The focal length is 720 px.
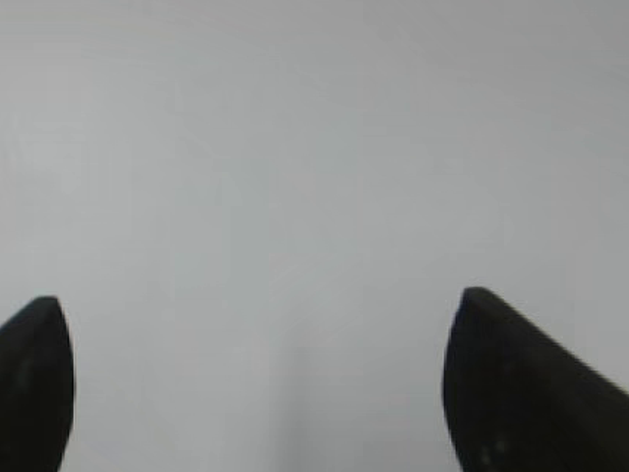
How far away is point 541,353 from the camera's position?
0.101 meters

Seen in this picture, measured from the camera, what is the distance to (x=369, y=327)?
30.3cm

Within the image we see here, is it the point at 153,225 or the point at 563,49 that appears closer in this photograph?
the point at 153,225

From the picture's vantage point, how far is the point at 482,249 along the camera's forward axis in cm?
31.0

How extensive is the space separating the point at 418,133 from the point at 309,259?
7.2 cm

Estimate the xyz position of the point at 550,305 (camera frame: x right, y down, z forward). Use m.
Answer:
(0.098, 0.029, 0.311)

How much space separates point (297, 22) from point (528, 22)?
10.1cm

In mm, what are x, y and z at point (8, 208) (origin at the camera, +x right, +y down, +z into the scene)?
(-125, -11, 288)

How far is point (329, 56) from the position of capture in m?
0.307

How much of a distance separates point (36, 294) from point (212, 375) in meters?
0.078

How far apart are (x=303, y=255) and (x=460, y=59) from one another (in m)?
0.109

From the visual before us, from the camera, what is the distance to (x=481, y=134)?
313mm

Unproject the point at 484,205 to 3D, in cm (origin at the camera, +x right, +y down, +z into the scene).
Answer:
(7.2, -1.3, 31.1)

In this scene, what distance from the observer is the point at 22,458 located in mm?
96

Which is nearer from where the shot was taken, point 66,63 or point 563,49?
point 66,63

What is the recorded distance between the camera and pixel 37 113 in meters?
0.292

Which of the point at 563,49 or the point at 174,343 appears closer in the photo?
the point at 174,343

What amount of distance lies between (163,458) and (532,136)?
20.4 centimetres

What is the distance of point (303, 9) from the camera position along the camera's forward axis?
12.09 inches

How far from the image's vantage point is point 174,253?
0.295m

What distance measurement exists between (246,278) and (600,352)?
0.151 m
